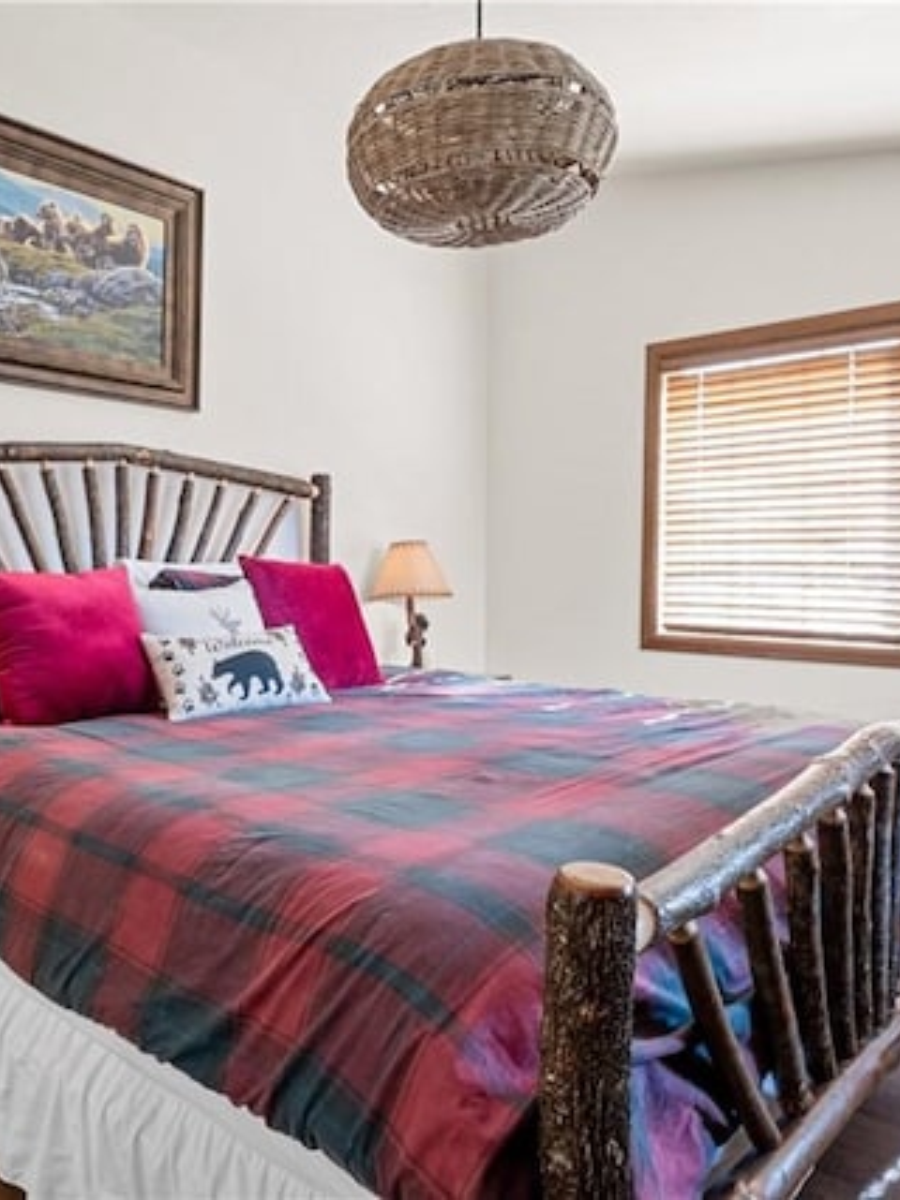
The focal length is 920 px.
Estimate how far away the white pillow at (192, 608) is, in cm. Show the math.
Endpoints: (138, 613), (257, 606)
True size ≈ 32.3 cm
Size in the image = sqrt((257 - 138)^2 + (613 - 606)^2) = 119 px
Depth = focal length * true size / size in the image = 920 * 32.3 / 119 = 249.7 cm
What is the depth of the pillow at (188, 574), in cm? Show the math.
Endpoints: (127, 573), (243, 577)
True size ≈ 34.5 cm
Size in the image = sqrt((243 - 127)^2 + (577 - 573)^2) = 116 px
Depth = focal length * true size / size in the image = 920 * 34.5 / 116 = 273.6 cm
